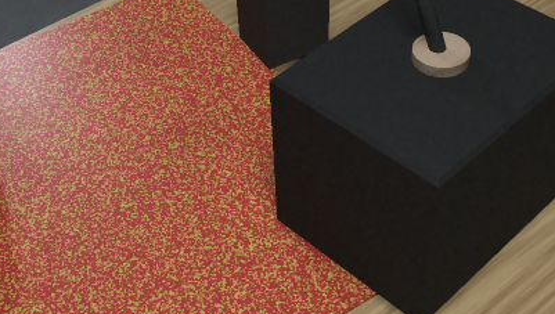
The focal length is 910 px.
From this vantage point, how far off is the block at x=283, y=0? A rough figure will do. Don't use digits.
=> fifty centimetres
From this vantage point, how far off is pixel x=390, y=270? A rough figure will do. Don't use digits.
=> thirty-nine centimetres
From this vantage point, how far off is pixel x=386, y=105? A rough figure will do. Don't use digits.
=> thirty-six centimetres
